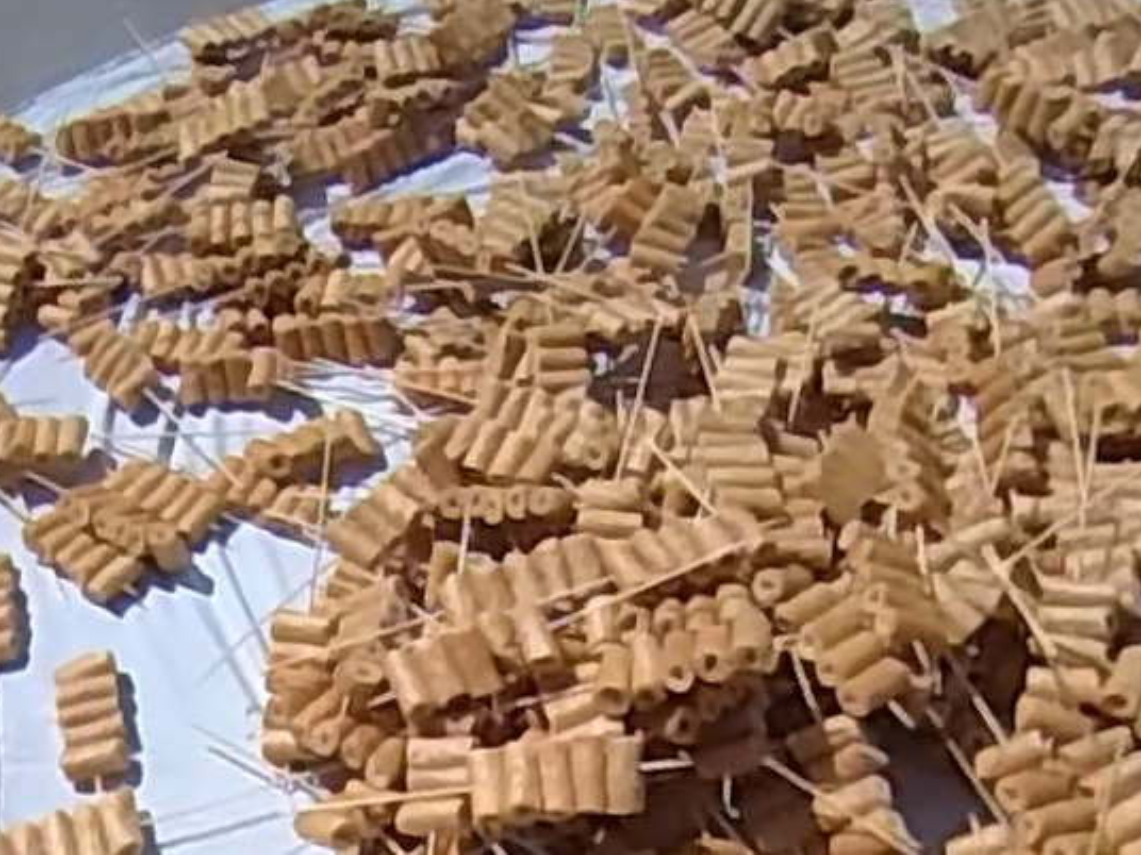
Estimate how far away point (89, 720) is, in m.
0.94
